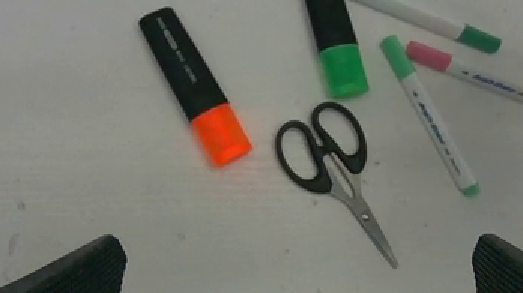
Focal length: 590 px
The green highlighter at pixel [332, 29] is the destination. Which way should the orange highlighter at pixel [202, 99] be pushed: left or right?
Right.
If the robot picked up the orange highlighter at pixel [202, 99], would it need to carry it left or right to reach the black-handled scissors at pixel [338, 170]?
Right.
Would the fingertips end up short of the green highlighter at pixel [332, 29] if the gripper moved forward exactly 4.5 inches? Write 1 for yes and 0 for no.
1
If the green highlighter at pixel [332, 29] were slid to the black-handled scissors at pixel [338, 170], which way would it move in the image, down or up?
Down.
